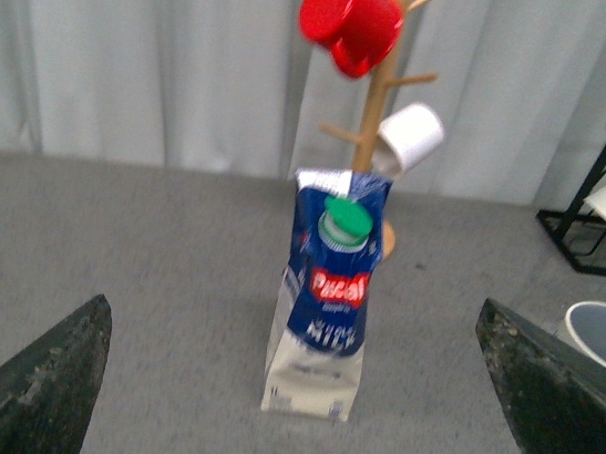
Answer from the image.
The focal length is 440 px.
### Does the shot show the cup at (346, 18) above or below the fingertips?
above

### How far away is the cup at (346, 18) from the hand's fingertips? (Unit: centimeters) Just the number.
34

